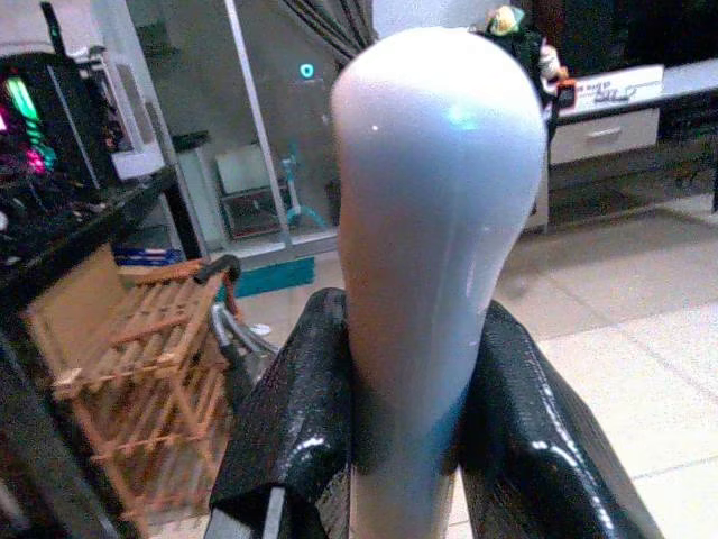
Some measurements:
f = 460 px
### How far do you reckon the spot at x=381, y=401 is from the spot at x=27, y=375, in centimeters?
94.8 cm.

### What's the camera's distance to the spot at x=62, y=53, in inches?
46.7 in.

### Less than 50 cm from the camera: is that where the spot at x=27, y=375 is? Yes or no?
No.

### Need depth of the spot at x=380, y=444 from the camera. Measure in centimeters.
7.2 cm.

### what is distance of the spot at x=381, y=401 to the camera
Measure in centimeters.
6.7 cm.

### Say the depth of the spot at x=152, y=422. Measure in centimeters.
100.7 cm.

